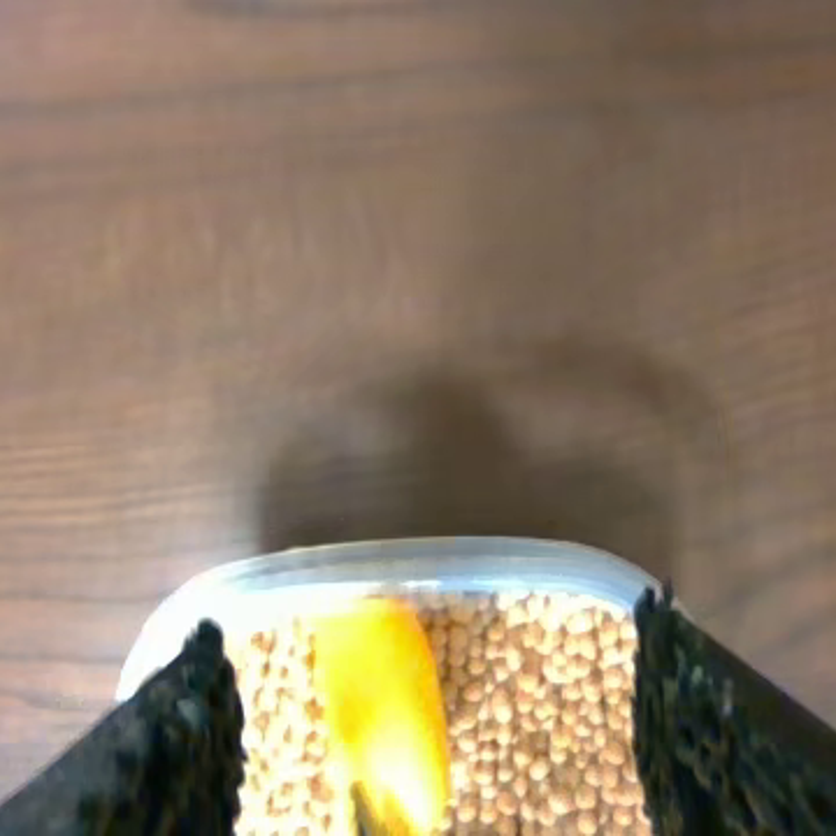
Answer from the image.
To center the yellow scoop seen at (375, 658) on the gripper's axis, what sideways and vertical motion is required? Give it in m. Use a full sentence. Aligning the claw with the yellow scoop seen at (375, 658) in the tool frame takes 0.010 m to the left and 0.075 m down.
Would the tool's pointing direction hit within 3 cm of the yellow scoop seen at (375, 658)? no
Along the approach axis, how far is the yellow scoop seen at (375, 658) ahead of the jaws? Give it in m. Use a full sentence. Only counting the approach direction, the yellow scoop seen at (375, 658) is forward of the fingertip plane by 0.088 m.
